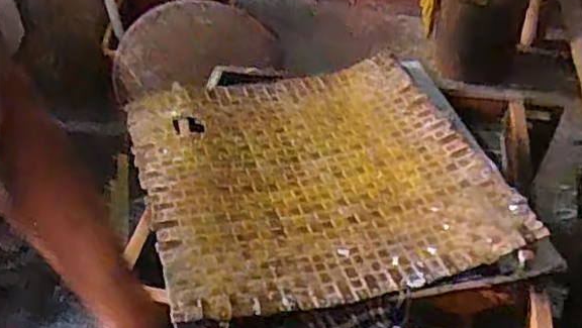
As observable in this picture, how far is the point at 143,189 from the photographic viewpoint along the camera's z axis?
3.105ft

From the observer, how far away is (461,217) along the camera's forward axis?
94.7cm

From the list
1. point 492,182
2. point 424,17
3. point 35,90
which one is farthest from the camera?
point 424,17

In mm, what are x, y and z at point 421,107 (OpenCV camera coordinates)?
(218, -95, 1131)

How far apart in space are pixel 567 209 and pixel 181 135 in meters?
1.25

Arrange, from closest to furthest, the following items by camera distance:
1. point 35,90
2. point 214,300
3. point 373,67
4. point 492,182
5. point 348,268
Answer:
point 214,300
point 348,268
point 492,182
point 35,90
point 373,67

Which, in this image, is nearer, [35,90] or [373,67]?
[35,90]

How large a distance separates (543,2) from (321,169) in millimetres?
1904

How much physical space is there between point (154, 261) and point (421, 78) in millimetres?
653

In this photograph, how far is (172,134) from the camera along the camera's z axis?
3.399 ft

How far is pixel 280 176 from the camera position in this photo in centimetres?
100.9

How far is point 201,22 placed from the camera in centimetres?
212.9

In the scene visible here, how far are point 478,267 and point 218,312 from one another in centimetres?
35.0

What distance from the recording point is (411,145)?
42.28 inches

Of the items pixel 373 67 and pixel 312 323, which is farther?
pixel 373 67

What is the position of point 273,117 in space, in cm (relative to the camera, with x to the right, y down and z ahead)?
(-3.0, -7.8, 111.9)

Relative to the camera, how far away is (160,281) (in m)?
0.83

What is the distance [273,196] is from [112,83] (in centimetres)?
108.8

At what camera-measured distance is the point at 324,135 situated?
1087 millimetres

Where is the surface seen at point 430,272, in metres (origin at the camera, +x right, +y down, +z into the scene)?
(0.184, 0.145, 0.893)

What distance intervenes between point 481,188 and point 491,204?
0.03 metres

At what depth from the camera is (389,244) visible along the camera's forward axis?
92.8 cm

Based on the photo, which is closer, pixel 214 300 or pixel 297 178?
pixel 214 300
